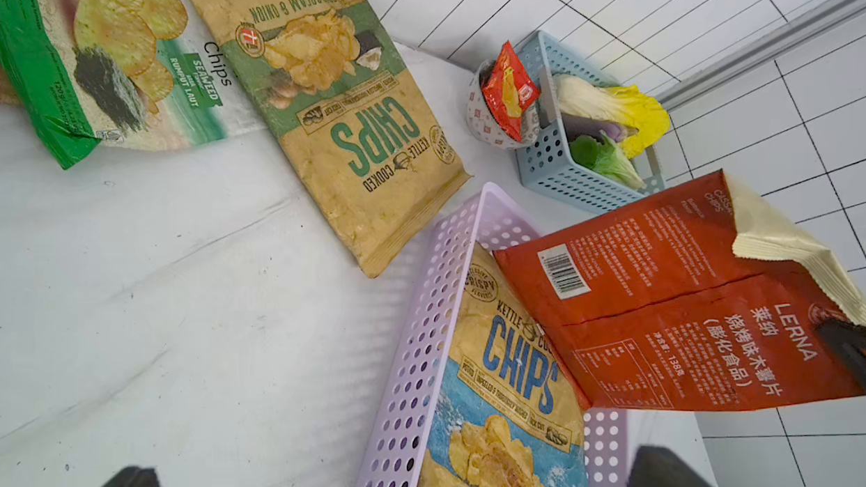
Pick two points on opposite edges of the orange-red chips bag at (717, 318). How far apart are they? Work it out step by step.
True span ≈ 17.6 cm
Edges: (671, 189), (751, 409)
Apparent span = √((751 - 671)² + (409 - 189)²) = 234 px
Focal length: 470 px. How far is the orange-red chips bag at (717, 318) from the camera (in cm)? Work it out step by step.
Depth = focal length · true span / apparent span = 470 · 17.6 / 234 = 35.4 cm
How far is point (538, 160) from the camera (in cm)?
64.7
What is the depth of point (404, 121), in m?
0.508
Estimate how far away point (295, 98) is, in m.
0.429
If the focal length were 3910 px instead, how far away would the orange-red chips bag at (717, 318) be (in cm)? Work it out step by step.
Depth = focal length · true span / apparent span = 3910 · 17.6 / 234 = 294.1 cm
